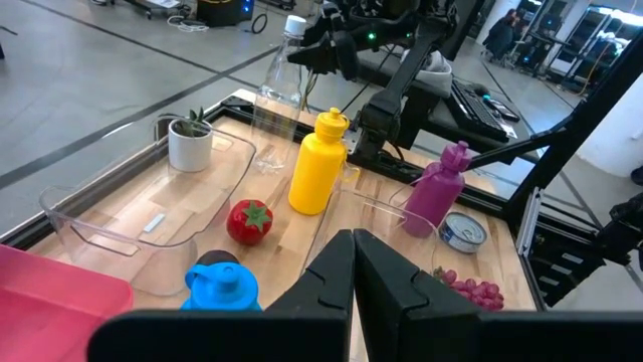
**Question:** If the wrist turned the camera away from the blue bottle @ (222, 282), would it be turning right or left?
**Answer:** Right

**Question:** From the camera's view, which of the two is not the rightmost: the cap @ (332, 125) or the blue bottle @ (222, 282)?
**Answer:** The blue bottle

**Question:** If the arm drove the camera straight at either of the cap @ (332, 125) or the blue bottle @ (222, 282) at the same speed, which would leave less time to stop before impact?
**Answer:** The blue bottle

